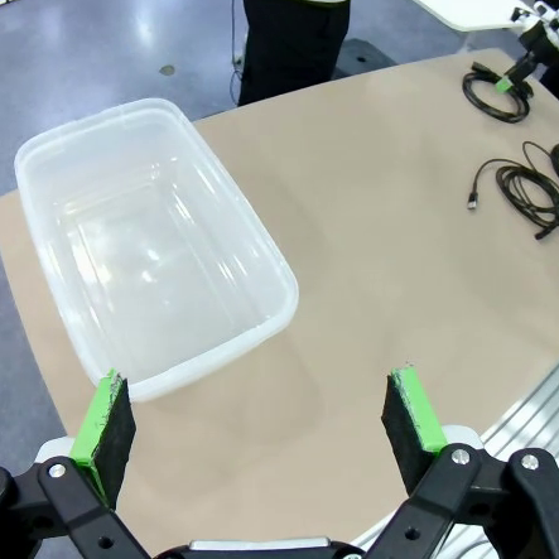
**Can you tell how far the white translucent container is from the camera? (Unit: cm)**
53.3 cm

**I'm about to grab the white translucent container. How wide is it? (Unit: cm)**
21.1 cm

